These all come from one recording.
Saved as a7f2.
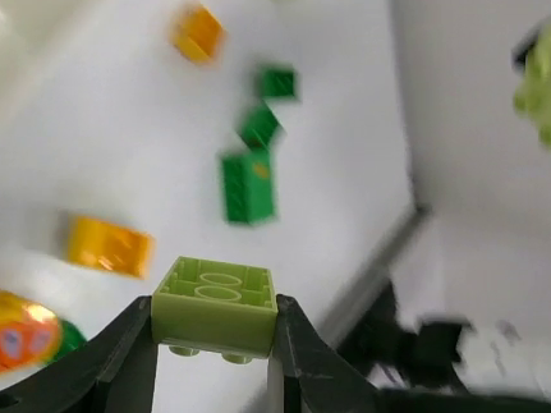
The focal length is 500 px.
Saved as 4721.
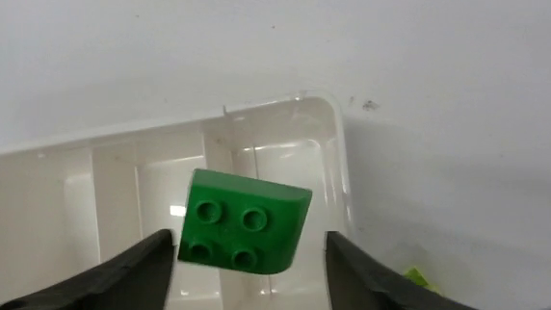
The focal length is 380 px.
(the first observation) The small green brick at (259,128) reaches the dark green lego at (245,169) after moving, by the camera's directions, 0.015 metres to the left, 0.041 metres down and 0.022 metres back.
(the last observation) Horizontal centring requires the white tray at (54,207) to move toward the right.
